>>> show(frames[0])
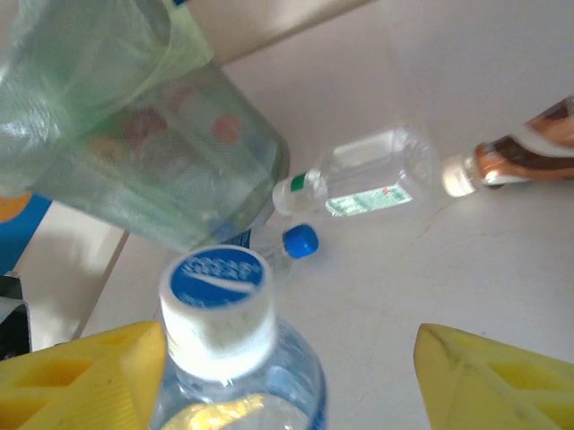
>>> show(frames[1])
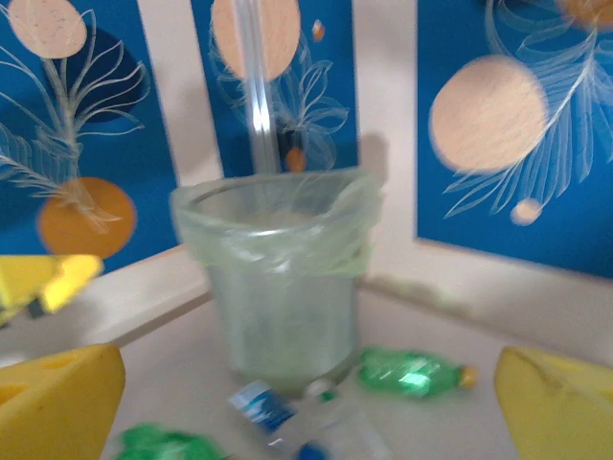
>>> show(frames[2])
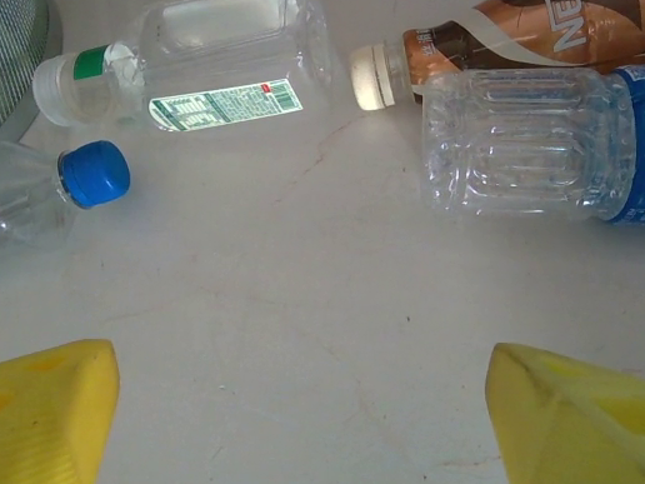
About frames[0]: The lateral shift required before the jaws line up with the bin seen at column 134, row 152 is 137 mm to the left.
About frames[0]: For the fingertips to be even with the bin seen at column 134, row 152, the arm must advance 231 mm.
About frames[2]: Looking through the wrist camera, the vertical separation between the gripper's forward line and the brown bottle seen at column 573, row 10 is 49 mm up.
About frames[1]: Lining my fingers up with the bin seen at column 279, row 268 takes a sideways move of 34 mm to the left.
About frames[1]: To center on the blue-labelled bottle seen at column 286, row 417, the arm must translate left.
